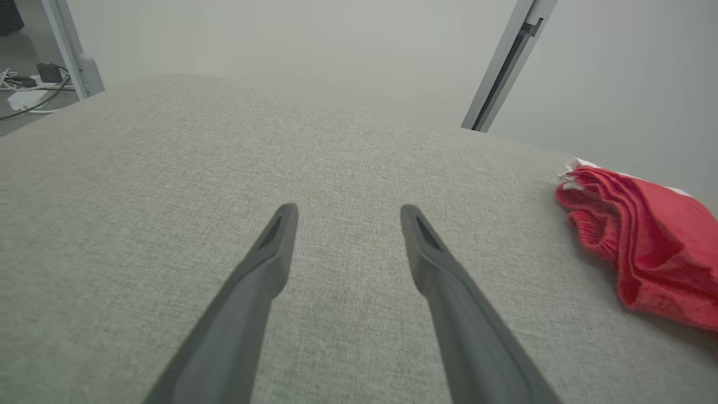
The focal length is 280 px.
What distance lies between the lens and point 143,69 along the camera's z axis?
684 millimetres

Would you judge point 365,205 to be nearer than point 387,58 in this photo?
Yes

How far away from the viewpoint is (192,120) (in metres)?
0.275

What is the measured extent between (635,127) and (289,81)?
0.835 metres

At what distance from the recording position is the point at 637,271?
16.8 centimetres

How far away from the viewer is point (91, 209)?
0.564 feet

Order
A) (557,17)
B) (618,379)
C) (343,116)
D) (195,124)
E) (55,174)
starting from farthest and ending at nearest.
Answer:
1. (557,17)
2. (343,116)
3. (195,124)
4. (55,174)
5. (618,379)

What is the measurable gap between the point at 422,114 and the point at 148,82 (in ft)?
1.795

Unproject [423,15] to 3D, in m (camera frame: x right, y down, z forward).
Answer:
(0.129, -0.355, 0.549)

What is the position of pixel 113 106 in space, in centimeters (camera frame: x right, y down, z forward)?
(-26.3, -9.1, 28.3)

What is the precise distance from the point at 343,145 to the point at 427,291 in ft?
0.719

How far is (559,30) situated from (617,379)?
25.31 inches

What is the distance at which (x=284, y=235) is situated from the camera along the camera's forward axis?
8.6cm

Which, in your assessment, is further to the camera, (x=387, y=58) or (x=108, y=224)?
(x=387, y=58)

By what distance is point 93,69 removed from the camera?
27.96 inches

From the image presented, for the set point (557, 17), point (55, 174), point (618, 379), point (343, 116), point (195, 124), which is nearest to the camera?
point (618, 379)

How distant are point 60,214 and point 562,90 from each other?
0.822 m

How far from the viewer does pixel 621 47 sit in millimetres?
540

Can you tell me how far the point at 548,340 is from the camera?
0.153m

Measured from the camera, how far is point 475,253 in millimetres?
192

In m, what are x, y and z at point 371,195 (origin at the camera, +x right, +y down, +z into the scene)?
(0.009, 0.003, 0.223)

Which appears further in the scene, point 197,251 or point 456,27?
point 456,27

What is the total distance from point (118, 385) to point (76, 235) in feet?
0.326
